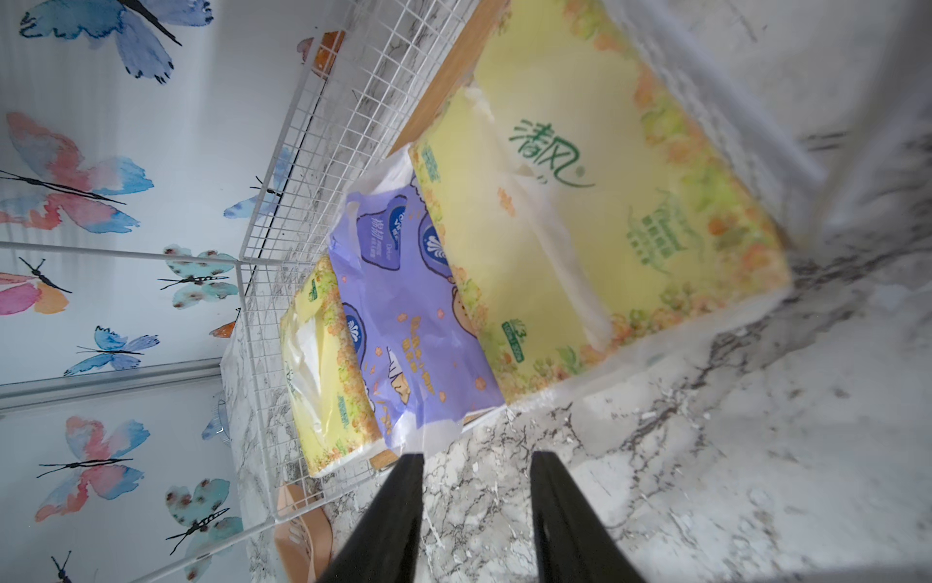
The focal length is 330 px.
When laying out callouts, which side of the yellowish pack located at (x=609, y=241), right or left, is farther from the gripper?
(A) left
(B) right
(B)

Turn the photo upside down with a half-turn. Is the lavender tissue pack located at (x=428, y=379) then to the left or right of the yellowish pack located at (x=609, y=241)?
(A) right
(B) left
(A)

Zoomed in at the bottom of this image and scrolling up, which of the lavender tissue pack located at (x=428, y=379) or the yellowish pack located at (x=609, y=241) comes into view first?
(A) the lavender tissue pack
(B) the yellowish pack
(A)

